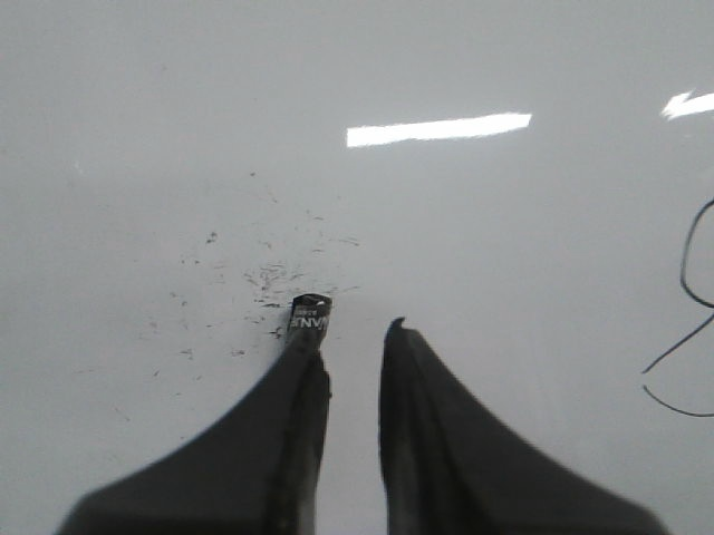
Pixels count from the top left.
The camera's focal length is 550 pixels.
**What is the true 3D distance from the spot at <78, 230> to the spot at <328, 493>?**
Straight line: 207 mm.

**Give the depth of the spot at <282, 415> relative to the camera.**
Its depth is about 82 mm.

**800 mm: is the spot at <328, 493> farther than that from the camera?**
no

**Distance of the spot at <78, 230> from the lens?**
The depth is 294 mm.

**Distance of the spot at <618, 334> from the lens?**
Around 325 mm.

